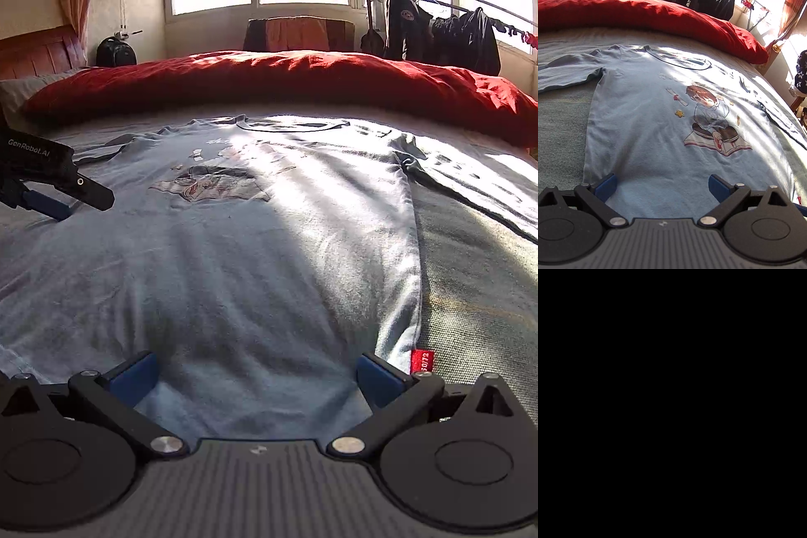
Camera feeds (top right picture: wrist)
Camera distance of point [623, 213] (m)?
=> Point [623, 213] sits about 0.120 m away.
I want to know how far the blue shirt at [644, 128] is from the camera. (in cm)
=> 18.8 cm from the camera.
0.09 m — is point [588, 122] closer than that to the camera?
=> No.
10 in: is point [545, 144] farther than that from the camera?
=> No.
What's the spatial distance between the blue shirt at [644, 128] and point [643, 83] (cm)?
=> approx 10.1 cm
